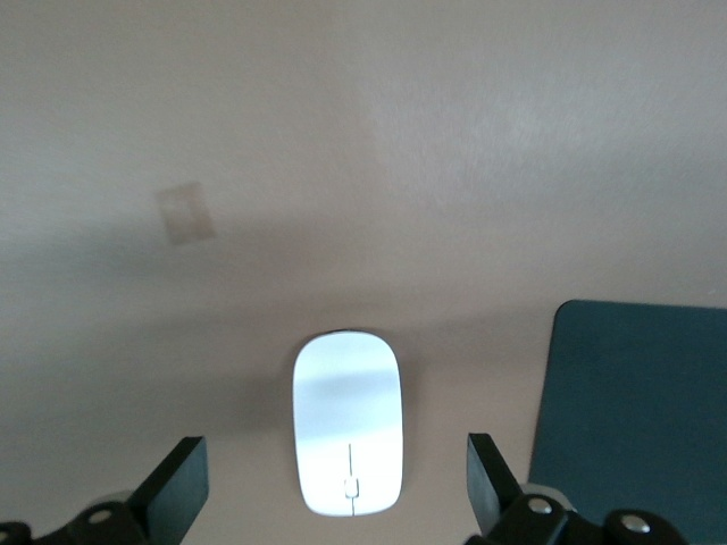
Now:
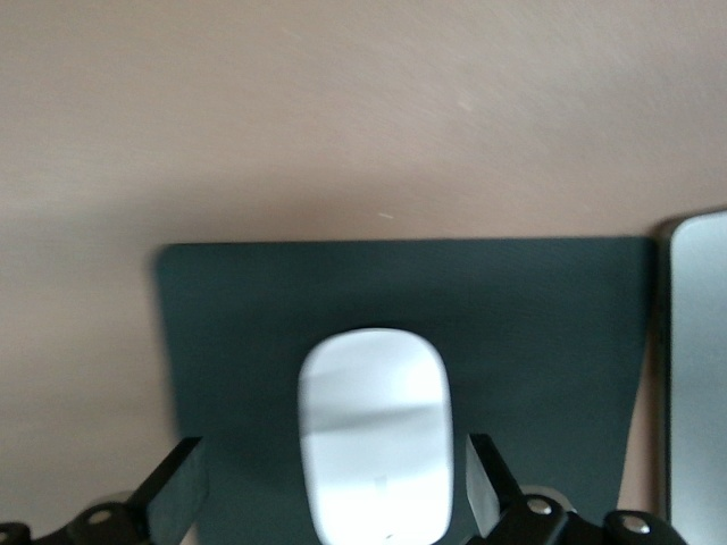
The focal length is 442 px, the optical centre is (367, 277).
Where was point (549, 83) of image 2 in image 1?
out of view
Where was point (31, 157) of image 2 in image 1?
[502, 235]
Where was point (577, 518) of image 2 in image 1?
on the gripper
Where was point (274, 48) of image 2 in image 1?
[671, 183]
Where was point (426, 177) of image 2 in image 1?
out of view
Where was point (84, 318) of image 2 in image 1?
[500, 348]
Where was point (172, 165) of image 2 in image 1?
[590, 249]
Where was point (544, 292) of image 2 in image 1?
out of view
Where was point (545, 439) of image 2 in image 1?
out of view
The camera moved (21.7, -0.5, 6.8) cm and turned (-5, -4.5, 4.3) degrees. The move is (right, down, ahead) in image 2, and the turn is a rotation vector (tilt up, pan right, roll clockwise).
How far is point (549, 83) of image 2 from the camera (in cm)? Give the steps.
Match in image 1: out of view, so can't triangulate
Estimated depth ≈ 16.2 cm
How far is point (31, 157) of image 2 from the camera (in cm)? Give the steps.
Match in image 1: (502, 235)
Lens distortion: small
With the camera's turn undone = (502, 235) rotated by (5, 4.5, -4.3) degrees = (538, 182)
Parallax in x = 538 − 31 = 507 px
Pixels from centre = 538 − 367 = 171 px
Depth = (focal length × move right − pixels from centre × move ahead) ÷ parallax = (442 × 21.7 − 171 × 6.8) ÷ 507 = (9591.4 − 1162.8) ÷ 507 = 8428.6 ÷ 507 = 16.6 cm
